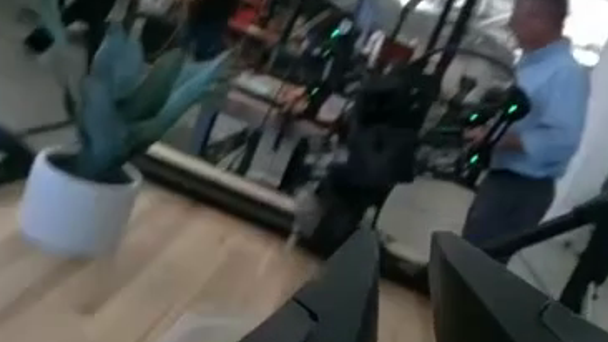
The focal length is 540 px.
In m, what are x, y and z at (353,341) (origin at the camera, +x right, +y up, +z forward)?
(0.006, -0.020, 0.063)

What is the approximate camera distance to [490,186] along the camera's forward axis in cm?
170.6

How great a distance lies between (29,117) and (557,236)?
2962mm

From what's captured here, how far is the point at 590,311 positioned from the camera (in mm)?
724

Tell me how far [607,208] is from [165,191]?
60.3 cm

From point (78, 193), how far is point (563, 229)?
0.59 meters

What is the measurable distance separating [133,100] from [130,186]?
85mm

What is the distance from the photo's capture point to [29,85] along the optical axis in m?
3.39

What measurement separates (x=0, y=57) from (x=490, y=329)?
411.3 centimetres

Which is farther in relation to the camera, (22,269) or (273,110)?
(273,110)

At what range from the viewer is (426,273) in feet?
2.48

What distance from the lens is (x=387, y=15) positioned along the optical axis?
3602 millimetres

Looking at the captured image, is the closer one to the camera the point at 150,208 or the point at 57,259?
the point at 57,259

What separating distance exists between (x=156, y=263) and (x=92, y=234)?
0.236ft

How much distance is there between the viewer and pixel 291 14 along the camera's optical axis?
3813mm

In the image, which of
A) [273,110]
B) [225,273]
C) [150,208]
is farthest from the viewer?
[273,110]

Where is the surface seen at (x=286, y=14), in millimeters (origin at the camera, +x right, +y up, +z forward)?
(-113, 1106, 3821)

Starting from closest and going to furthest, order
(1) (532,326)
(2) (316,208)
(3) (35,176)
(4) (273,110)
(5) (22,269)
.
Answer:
(1) (532,326) < (5) (22,269) < (3) (35,176) < (2) (316,208) < (4) (273,110)

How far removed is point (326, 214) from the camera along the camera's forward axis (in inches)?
29.64

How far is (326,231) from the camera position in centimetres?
75.3

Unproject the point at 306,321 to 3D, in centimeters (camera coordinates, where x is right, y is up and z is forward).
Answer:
(0.0, -1.9, 6.9)

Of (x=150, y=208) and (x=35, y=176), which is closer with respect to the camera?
(x=35, y=176)

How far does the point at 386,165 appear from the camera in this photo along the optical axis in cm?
60.7
